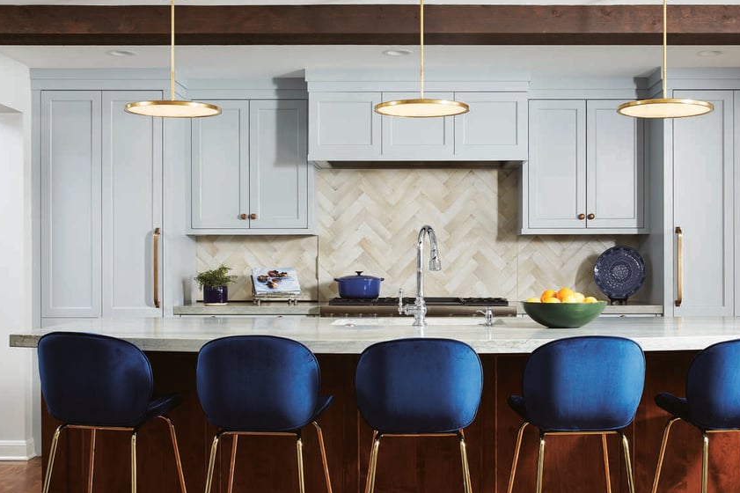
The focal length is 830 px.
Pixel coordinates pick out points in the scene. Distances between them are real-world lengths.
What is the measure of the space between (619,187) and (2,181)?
398cm

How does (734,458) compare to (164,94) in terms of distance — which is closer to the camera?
(734,458)

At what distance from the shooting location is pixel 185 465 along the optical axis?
136 inches

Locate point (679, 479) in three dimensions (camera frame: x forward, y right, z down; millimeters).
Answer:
(3358, 1290, 970)

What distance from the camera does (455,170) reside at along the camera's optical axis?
5913 mm

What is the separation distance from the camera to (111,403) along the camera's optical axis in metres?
3.03

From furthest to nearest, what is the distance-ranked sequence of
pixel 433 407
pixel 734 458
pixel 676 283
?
pixel 676 283
pixel 734 458
pixel 433 407

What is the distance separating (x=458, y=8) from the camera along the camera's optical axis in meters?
4.02

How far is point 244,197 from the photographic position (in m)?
5.62

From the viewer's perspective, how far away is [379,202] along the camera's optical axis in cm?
594

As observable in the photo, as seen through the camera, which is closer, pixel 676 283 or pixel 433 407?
pixel 433 407

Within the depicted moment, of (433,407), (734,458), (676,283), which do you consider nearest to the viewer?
(433,407)

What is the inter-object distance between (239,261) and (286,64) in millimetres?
1503

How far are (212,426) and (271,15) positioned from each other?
199 cm

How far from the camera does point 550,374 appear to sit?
2.84 m

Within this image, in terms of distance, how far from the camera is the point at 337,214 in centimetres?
596

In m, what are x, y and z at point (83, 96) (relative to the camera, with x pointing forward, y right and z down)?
(5.44, -1.83, -0.96)

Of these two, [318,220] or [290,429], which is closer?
[290,429]

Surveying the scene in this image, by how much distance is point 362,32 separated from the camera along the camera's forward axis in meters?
4.06

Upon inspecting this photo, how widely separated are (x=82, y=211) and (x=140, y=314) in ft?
2.50

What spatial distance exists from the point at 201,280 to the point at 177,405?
245 centimetres

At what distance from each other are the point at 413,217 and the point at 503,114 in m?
1.02

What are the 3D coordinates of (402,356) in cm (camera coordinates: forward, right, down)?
(282, 11, 38)
